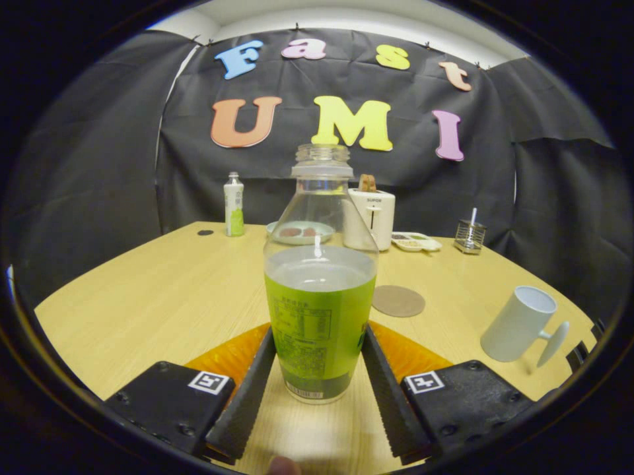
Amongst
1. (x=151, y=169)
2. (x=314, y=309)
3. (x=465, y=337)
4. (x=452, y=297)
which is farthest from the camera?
(x=151, y=169)

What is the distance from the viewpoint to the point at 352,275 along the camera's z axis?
9.7 cm

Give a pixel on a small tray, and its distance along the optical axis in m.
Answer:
[416,241], 0.598 m

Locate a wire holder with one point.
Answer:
(470,237)

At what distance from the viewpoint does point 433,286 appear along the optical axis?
0.351 metres

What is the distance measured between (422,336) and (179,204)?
0.972m

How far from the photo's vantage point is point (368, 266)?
10.4 cm

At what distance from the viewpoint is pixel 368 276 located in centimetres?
10.3

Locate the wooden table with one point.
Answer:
(157, 297)

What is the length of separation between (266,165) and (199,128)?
389mm

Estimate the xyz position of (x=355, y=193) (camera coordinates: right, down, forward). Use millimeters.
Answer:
(95, -125, 510)

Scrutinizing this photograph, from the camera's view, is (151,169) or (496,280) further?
(151,169)

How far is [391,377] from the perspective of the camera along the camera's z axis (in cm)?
7.3

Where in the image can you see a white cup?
(517,324)

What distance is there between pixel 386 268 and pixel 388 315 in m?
0.173

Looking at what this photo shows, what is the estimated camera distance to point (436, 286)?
13.85 inches

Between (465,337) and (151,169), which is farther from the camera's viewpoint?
(151,169)

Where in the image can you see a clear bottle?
(319, 310)

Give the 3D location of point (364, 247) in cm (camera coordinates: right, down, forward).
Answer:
(2.4, 0.6, 10.5)

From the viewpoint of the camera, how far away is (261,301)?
29.3 centimetres

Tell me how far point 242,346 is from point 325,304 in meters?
0.064

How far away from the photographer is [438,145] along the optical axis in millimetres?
751

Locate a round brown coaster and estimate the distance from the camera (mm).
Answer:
(398, 301), 305 mm
